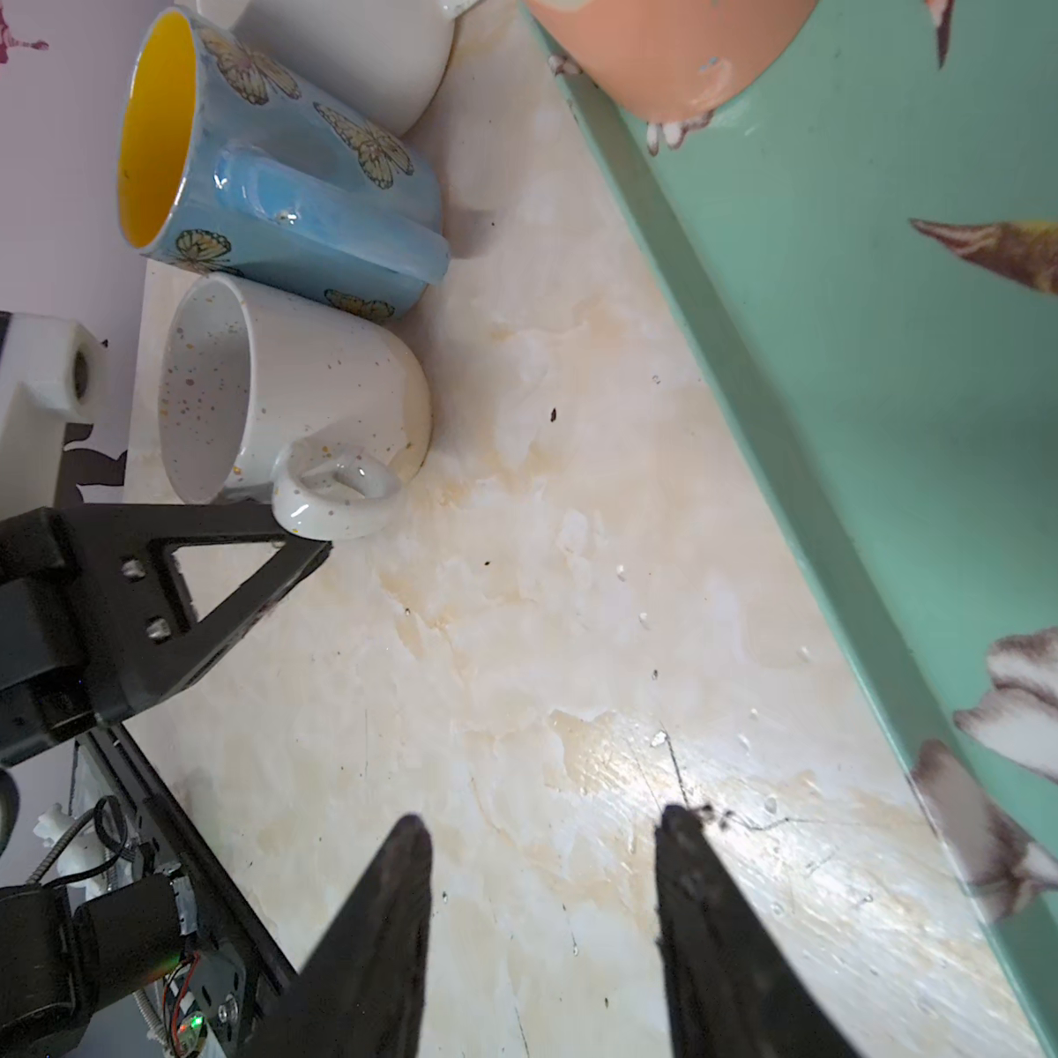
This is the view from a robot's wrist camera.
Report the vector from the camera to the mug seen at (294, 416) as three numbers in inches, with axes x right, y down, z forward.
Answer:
-3.5, -1.2, 8.6
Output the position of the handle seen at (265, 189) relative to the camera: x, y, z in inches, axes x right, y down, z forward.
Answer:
-3.6, -3.9, 7.9
